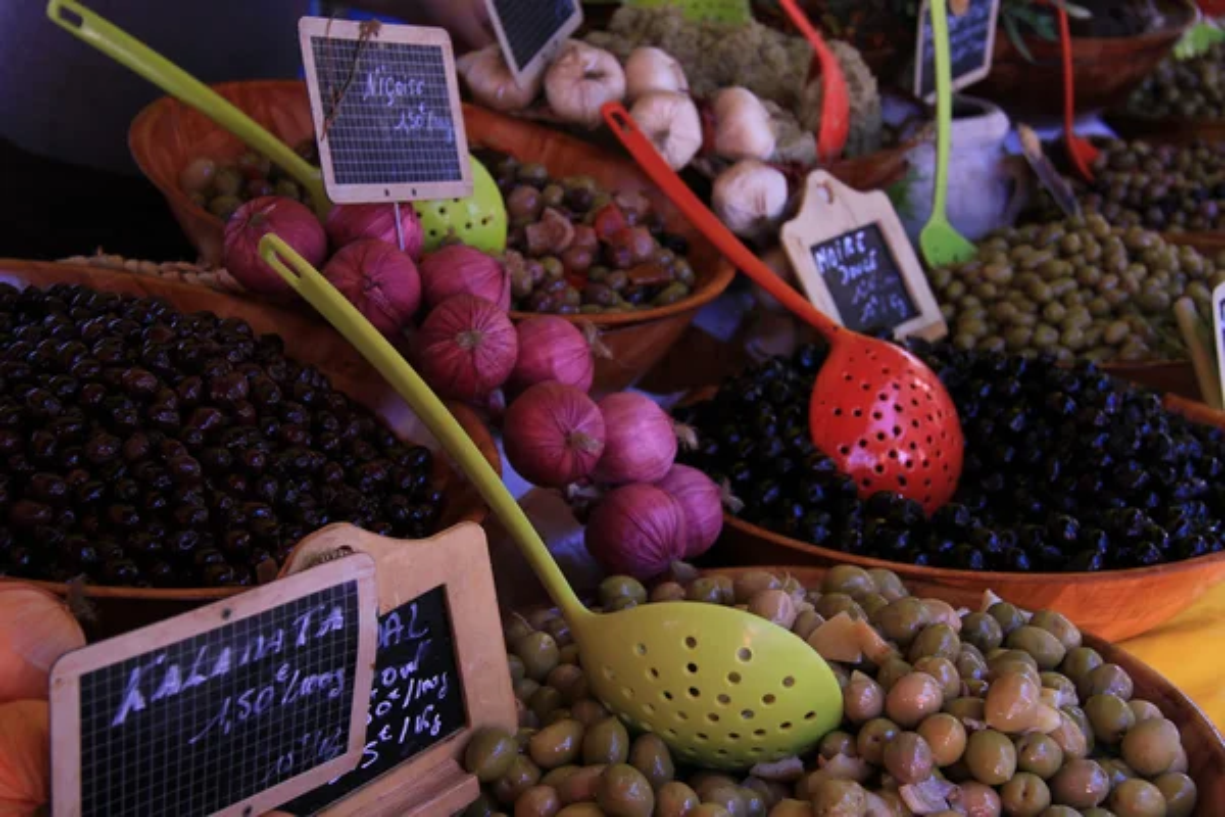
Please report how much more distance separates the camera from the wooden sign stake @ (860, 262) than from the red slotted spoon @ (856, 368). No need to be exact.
178 mm
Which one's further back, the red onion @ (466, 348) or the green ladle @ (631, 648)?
the red onion
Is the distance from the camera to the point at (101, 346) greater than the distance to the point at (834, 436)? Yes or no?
no
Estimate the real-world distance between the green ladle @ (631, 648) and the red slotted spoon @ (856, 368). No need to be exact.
316 mm
